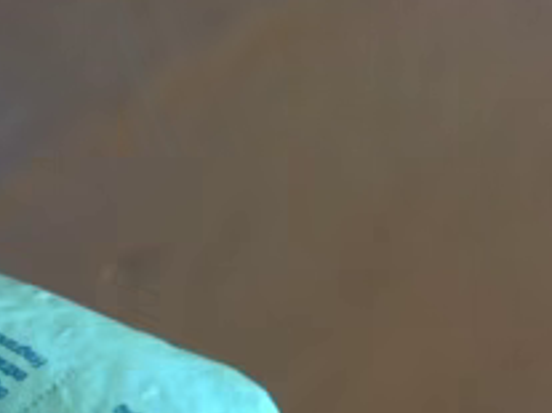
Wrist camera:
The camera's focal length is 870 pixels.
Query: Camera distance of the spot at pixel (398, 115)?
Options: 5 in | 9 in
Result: 9 in
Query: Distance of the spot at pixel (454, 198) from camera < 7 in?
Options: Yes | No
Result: No
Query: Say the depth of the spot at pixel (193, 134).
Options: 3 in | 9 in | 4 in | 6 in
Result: 9 in
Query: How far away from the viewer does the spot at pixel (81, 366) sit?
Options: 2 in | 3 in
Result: 3 in
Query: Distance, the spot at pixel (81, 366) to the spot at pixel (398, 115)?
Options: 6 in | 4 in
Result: 6 in
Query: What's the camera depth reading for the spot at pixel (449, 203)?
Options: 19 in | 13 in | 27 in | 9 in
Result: 9 in
